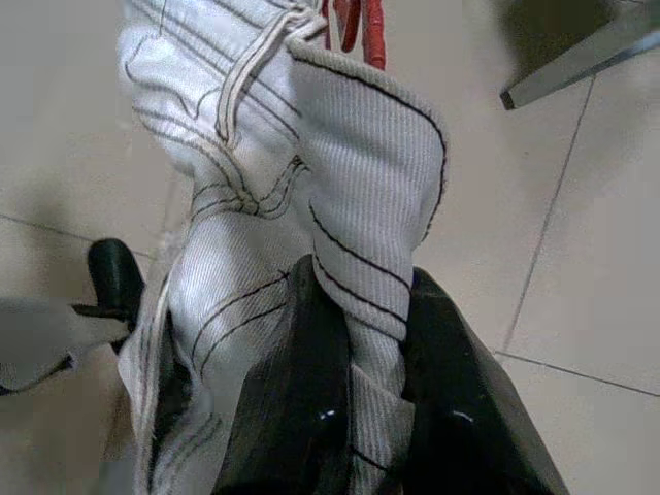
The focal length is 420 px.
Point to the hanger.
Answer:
(356, 26)

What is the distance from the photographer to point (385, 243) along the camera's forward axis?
63mm

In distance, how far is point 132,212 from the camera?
2.048 feet

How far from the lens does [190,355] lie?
0.108 meters

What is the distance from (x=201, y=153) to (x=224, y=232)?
34 mm

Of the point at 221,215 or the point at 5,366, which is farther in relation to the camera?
the point at 5,366

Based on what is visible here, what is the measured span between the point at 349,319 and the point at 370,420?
0.049ft

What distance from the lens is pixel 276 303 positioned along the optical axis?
0.102 meters

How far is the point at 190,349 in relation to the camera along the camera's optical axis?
0.107 meters

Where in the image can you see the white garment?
(309, 197)

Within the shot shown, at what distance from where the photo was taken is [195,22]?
0.133 metres

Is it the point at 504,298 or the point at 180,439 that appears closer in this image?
the point at 180,439

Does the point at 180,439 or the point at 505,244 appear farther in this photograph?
the point at 505,244

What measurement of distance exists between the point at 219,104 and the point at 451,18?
63.4cm

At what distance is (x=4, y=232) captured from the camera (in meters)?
0.634

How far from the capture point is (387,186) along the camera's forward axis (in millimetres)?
63

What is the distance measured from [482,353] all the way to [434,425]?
1.5cm

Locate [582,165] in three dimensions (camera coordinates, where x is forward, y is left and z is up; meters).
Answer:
(0.687, -0.415, 0.125)

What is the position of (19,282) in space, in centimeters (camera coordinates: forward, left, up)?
(64.2, 48.2, -6.3)
